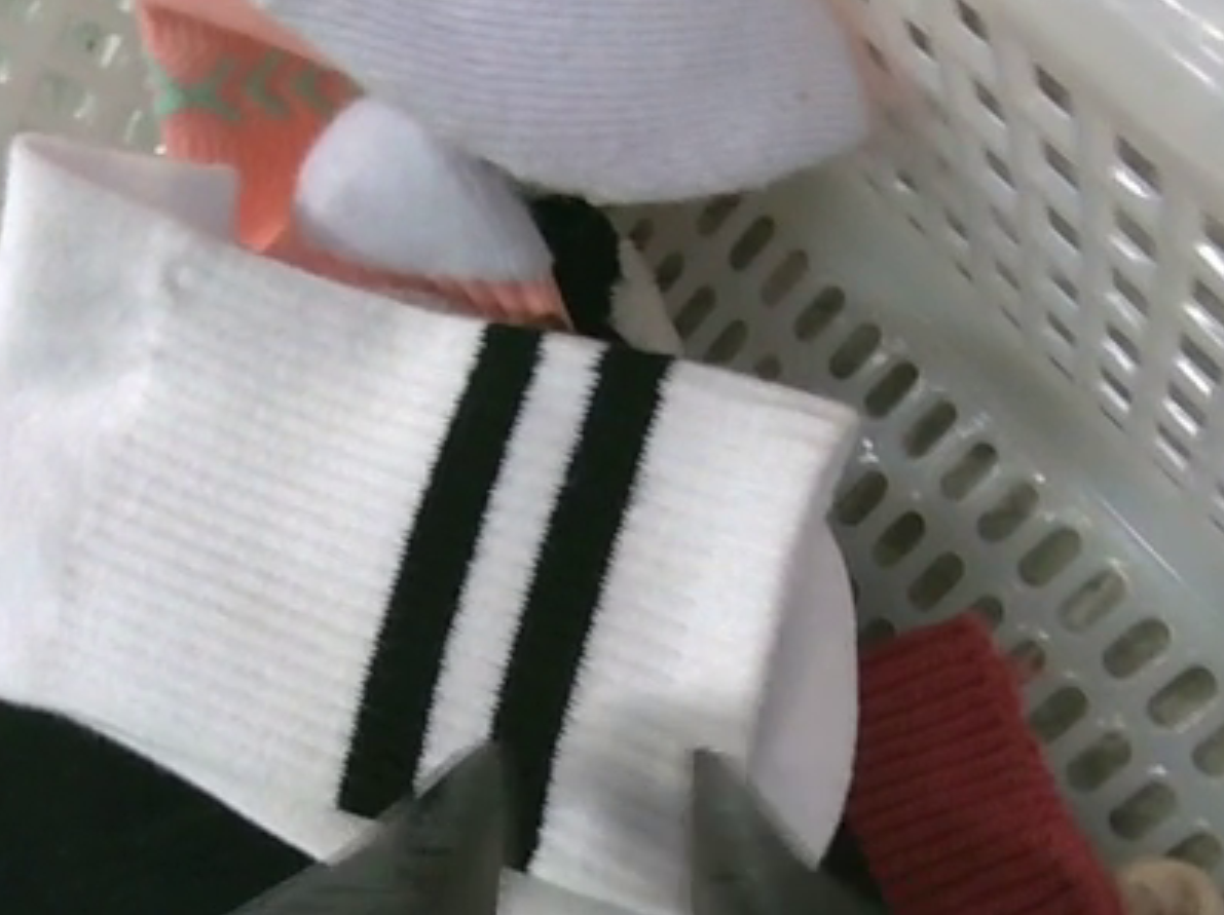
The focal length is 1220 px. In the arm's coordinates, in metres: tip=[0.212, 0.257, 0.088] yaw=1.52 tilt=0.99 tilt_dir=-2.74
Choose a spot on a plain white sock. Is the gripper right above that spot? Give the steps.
Plain white sock: at (621, 50)
Going straight down, the gripper lands at: (623, 774)
Error right in the picture ≈ 0.018 m
Error up in the picture ≈ 0.078 m
Picture right, in the arm's axes = (cos(yaw), sin(yaw)) = (cos(1.52), sin(1.52)) = (0.051, 0.999)
Picture up, in the arm's axes = (-sin(yaw), cos(yaw)) = (-0.999, 0.051)
Move = error right × picture right + error up × picture up = 0.018 × (0.051, 0.999) + 0.078 × (-0.999, 0.051) = (-0.077, 0.022) m
Goal = tip + move = (0.212, 0.257) + (-0.077, 0.022) = (0.135, 0.279) m
Length of the move = √((-0.077)² + 0.022²) = 0.080 m
Lined up (within 0.02 m)? 0.080 ≥ 0.02, so no
